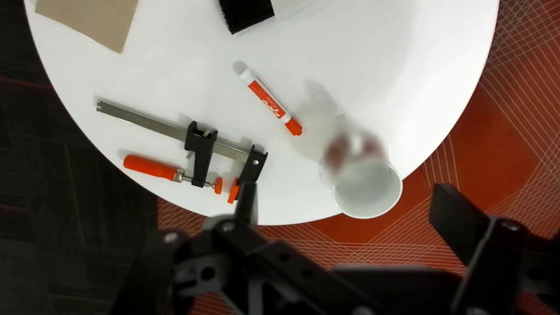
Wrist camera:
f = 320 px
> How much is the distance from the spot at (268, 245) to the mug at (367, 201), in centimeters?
38.0 centimeters
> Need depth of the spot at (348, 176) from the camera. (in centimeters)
44.7 centimeters
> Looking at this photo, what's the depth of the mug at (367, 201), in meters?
0.455 meters
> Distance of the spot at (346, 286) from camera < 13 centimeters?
yes
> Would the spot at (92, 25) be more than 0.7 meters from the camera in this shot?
no
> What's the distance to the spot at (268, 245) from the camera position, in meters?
0.097 meters
